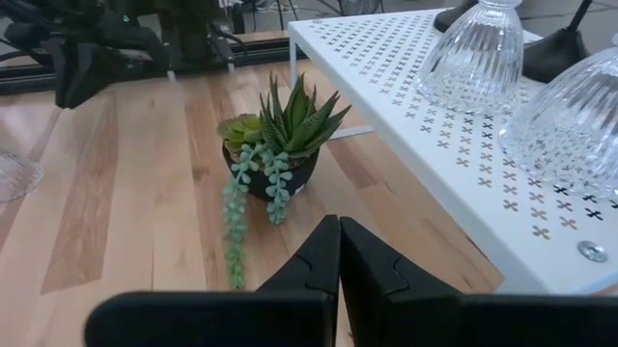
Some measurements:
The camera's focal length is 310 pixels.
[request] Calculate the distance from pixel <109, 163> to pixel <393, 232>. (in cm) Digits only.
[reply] 34.7
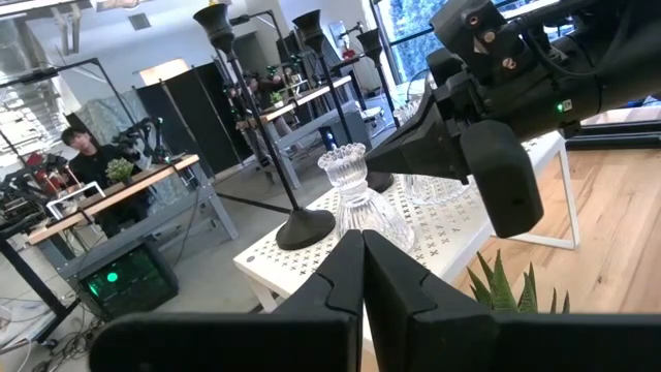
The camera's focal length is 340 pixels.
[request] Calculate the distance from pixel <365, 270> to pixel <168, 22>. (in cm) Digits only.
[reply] 573.2
